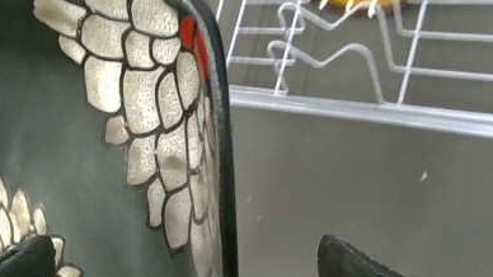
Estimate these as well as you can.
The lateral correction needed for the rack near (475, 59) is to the right.
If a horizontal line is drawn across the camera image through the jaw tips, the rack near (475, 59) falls above it.
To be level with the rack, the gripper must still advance 24 cm.
